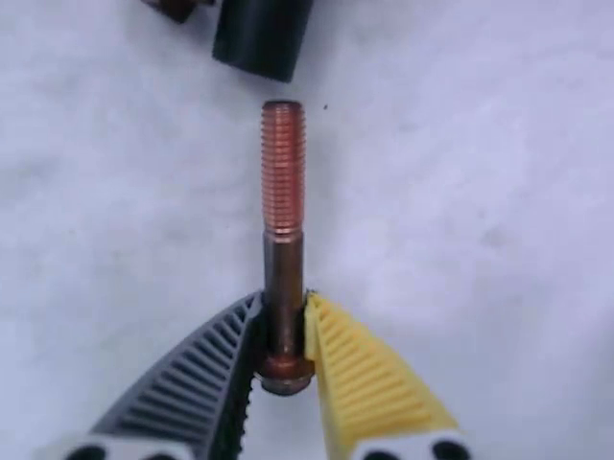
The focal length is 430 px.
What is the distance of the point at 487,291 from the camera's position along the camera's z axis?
0.13 metres

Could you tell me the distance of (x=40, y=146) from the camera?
106 millimetres

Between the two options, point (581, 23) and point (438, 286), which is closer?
point (581, 23)

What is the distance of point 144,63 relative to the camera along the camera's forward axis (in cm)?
10.2

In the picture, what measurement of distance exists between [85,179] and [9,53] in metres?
0.03

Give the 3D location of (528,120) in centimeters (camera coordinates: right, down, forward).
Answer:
(5.8, -2.9, 11.4)

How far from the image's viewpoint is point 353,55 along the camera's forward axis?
0.344 ft

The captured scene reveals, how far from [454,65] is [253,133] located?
5.3 centimetres

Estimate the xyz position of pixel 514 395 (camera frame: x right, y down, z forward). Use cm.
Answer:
(7.1, 5.7, 14.9)

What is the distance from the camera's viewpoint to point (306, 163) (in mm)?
114

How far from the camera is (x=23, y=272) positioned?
0.387ft

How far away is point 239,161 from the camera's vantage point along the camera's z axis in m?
0.11

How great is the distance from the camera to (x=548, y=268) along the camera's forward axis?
132mm

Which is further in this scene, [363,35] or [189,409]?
[363,35]

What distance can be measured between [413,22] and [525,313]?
0.308ft

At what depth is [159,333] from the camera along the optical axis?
0.13m

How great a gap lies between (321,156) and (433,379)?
0.09 m

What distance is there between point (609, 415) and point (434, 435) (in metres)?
0.12

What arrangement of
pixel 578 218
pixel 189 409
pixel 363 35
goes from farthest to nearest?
pixel 578 218, pixel 363 35, pixel 189 409

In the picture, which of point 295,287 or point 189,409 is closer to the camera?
point 189,409

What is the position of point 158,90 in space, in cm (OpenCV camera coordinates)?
(-3.6, -3.3, 10.4)

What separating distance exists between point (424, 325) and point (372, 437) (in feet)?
0.21

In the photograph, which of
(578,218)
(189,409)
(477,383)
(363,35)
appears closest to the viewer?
(189,409)
